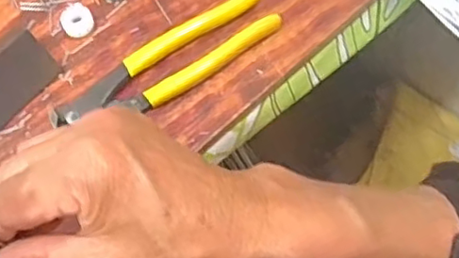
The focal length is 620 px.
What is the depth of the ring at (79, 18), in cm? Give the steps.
Opposite edges: (77, 2), (77, 39)
Real size ≈ 2.6 cm
Apparent size = 39 - 2 = 37 px
Distance from the camera = focal length * real size / apparent size = 620 * 2.6 / 37 = 43.6 cm
